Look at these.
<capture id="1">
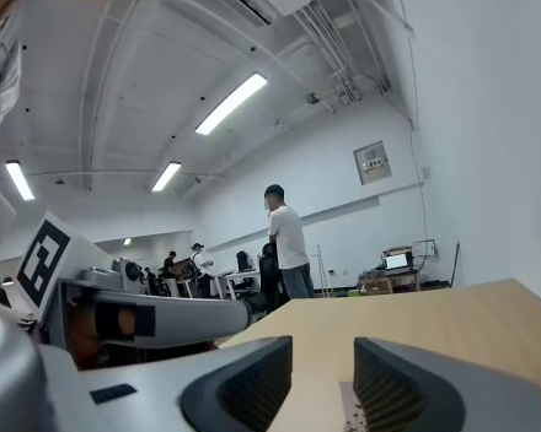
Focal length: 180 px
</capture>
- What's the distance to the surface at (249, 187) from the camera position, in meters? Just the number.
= 3.90
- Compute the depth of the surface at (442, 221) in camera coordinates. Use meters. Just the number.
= 1.53
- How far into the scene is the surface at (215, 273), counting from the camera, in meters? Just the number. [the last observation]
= 5.07
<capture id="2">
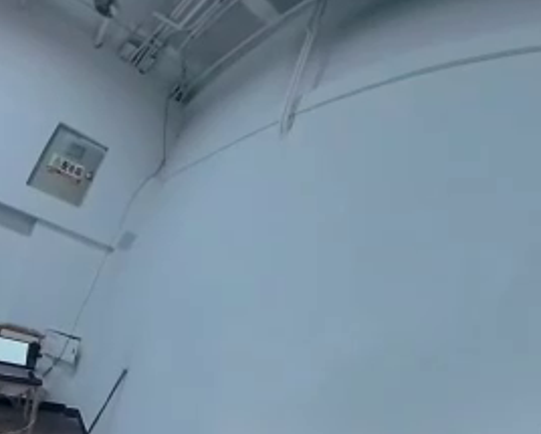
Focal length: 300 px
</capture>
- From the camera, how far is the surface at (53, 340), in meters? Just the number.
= 2.04
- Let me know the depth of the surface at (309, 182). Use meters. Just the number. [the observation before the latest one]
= 3.00
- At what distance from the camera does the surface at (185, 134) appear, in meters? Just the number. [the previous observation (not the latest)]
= 3.23
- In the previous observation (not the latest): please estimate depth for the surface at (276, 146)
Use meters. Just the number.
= 3.41
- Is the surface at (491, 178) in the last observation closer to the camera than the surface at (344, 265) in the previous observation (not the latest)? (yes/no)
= Yes.
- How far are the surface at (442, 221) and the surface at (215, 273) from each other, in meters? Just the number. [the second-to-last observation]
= 5.18
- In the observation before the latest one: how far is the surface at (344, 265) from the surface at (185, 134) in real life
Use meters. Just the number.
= 3.52
